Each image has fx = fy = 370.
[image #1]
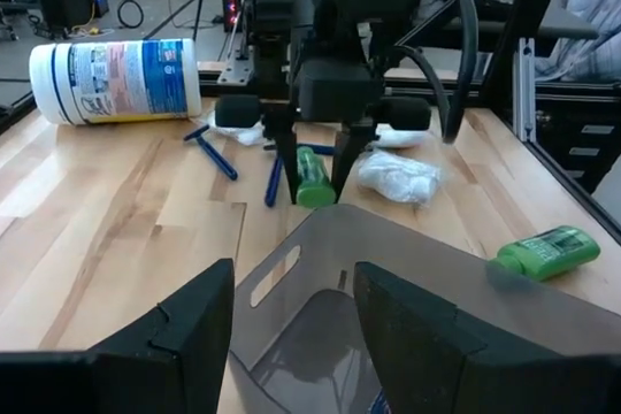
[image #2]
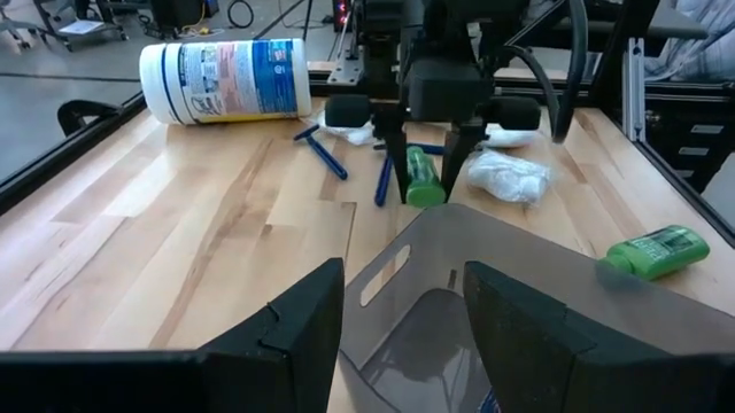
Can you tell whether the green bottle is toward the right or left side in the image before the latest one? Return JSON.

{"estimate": "right"}

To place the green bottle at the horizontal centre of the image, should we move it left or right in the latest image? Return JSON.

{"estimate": "left"}

